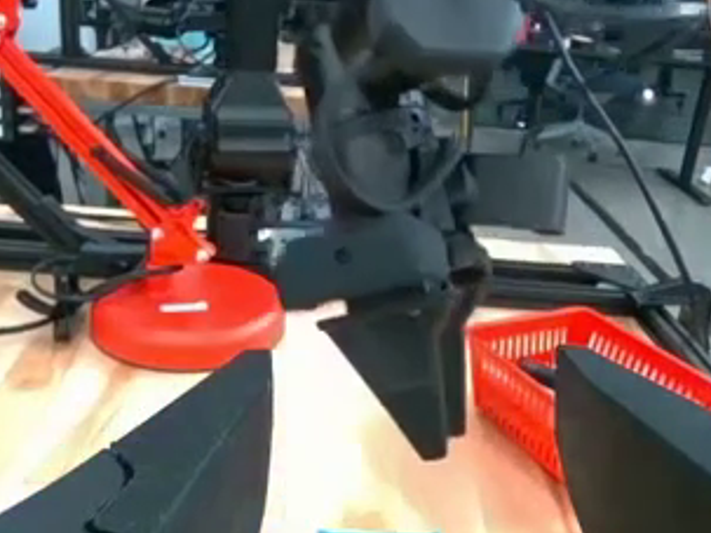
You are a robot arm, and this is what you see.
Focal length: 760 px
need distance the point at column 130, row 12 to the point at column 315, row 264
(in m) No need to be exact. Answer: 1.60 m
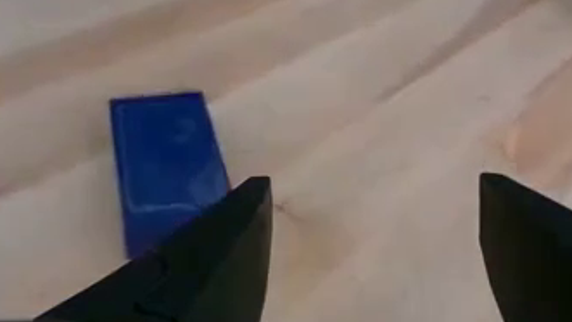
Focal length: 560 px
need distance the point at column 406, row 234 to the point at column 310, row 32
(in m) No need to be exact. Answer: 0.13 m
